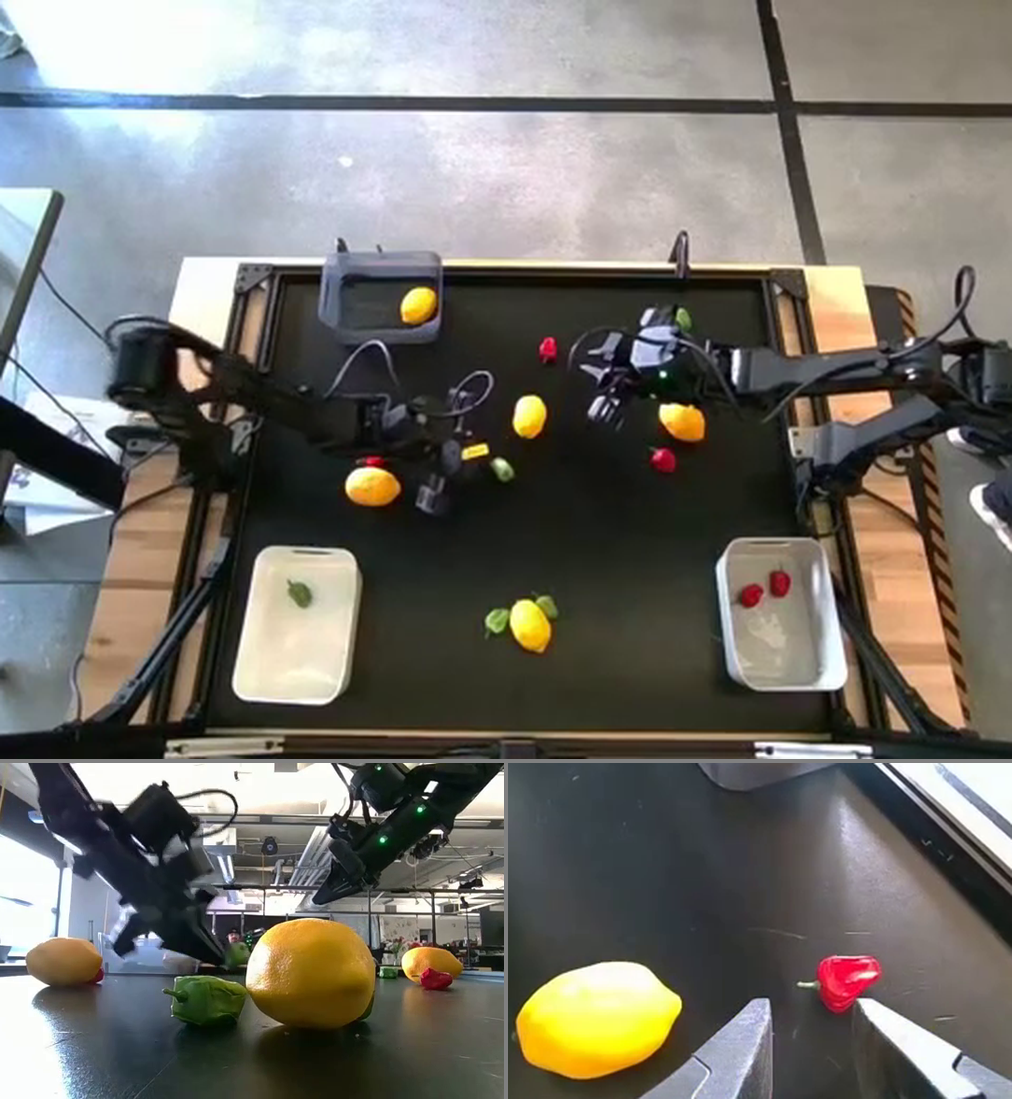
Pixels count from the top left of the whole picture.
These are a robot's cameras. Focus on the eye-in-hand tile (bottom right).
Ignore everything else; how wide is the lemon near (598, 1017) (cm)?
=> 4.7 centimetres
